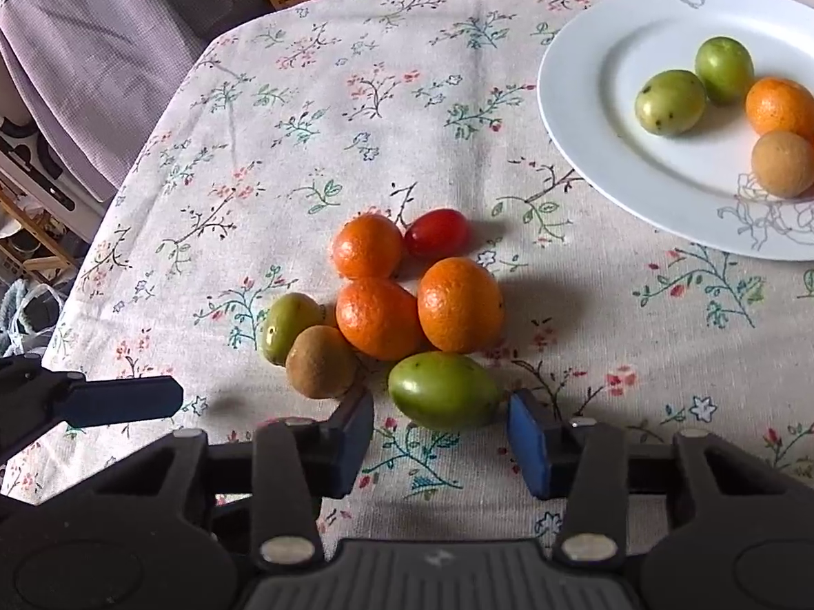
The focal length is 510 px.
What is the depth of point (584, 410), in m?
0.163
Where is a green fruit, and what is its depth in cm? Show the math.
Position in the image: (444, 391)
Endpoints: (439, 430), (451, 354)
Size in the image = sqrt((451 - 439)^2 + (430 - 354)^2) = 77 px
Actual size: about 2.2 cm
Distance = focal length * actual size / size in the image = 510 * 2.2 / 77 = 14.6 cm
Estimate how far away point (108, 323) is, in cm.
25.7
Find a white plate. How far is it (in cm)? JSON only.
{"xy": [582, 125], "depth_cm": 21.9}
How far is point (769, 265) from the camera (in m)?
0.168
